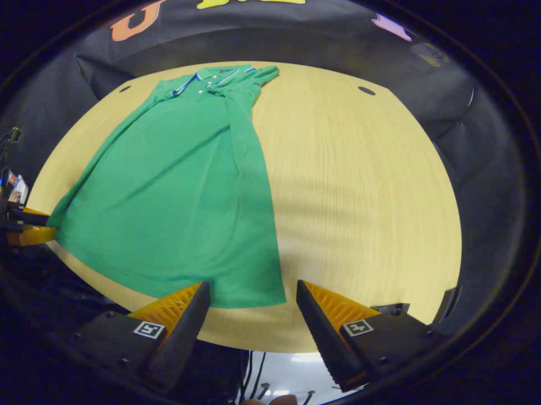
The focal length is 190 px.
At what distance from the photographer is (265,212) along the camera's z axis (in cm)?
17.8

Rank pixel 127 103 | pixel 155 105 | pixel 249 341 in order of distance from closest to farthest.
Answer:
pixel 249 341 < pixel 155 105 < pixel 127 103

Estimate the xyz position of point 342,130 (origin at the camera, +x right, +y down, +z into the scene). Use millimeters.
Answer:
(119, -129, 252)

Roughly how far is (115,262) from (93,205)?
0.110 meters

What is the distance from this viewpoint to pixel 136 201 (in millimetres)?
175

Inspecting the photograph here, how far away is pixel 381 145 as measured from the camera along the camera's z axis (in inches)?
9.64

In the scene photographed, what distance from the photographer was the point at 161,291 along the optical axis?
0.447 feet

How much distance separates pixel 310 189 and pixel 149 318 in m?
0.196

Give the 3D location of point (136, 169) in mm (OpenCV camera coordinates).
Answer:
(-182, -55, 196)

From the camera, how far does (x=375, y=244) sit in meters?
0.171

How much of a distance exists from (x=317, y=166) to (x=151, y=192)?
0.671 feet

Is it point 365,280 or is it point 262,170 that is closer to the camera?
point 365,280

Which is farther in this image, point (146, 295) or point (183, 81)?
point (183, 81)

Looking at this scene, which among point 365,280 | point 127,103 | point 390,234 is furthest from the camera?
point 127,103

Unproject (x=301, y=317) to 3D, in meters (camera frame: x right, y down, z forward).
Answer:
(0.033, 0.121, 0.136)

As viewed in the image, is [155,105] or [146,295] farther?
[155,105]

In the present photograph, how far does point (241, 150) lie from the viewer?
21.1cm

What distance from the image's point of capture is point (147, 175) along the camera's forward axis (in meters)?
0.191

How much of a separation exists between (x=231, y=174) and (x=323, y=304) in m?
0.169

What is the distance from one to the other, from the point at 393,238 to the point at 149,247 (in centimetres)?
27.4

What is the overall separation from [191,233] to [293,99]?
31.3 centimetres

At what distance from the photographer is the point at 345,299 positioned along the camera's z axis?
0.339 ft

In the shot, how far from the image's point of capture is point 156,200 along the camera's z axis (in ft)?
0.583
